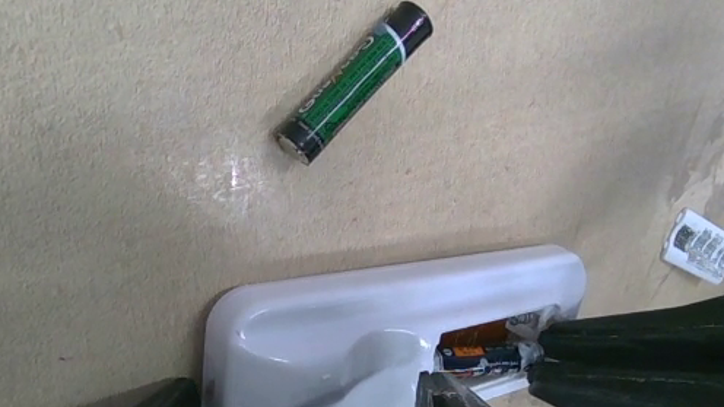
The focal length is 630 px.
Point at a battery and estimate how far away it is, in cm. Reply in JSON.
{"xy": [400, 32], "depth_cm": 13.7}
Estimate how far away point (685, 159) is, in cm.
25.5
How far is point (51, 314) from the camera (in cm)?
12.4
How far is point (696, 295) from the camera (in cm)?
31.5
